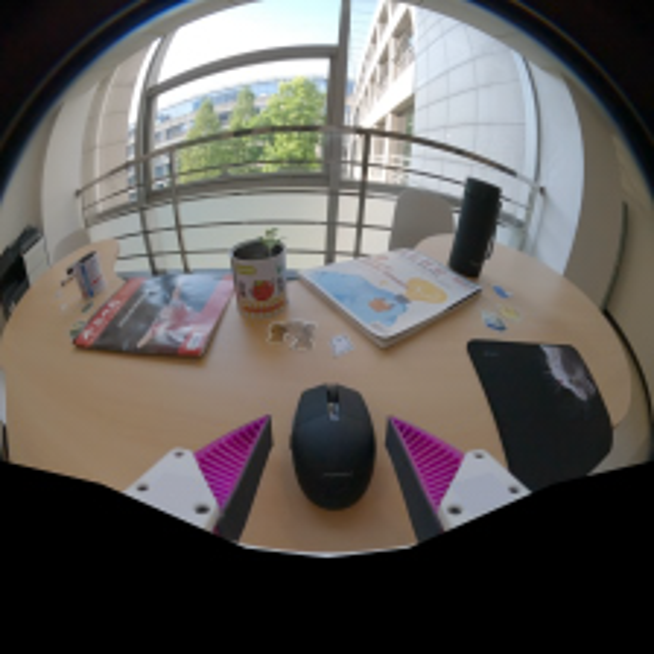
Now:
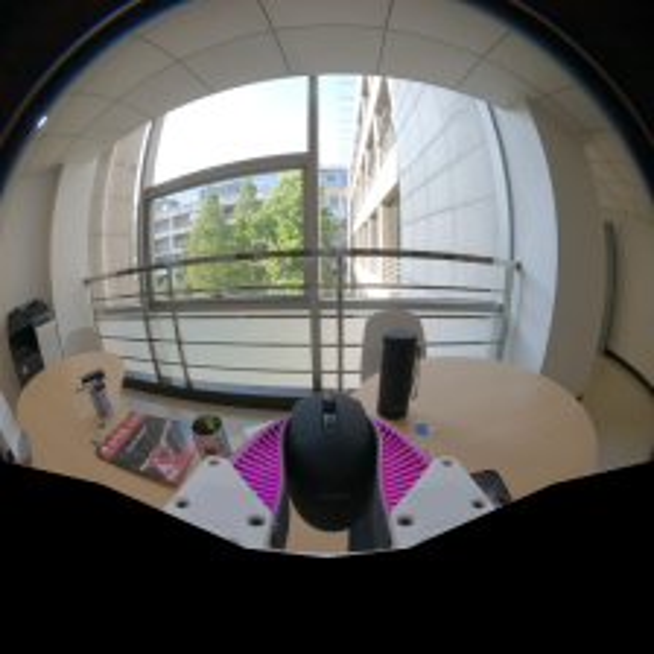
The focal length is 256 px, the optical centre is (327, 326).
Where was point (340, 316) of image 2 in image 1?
[362, 196]
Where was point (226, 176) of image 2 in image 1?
[244, 63]
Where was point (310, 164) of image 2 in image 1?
[339, 55]
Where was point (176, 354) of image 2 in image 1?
[175, 242]
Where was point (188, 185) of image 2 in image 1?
[197, 75]
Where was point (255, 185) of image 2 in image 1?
[276, 69]
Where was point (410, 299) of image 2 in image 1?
[438, 192]
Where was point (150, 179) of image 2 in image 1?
[154, 79]
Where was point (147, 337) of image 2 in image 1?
[142, 229]
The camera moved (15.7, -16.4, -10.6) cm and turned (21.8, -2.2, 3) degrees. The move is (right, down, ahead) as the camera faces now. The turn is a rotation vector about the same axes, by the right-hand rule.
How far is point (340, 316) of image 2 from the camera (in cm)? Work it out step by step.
In image 1: (362, 196)
Lens distortion: too large to triangulate
Depth by eye ~ 167.8 cm
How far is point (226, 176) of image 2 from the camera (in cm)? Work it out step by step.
In image 1: (244, 63)
Lens distortion: too large to triangulate
Depth by eye ~ 156.9 cm
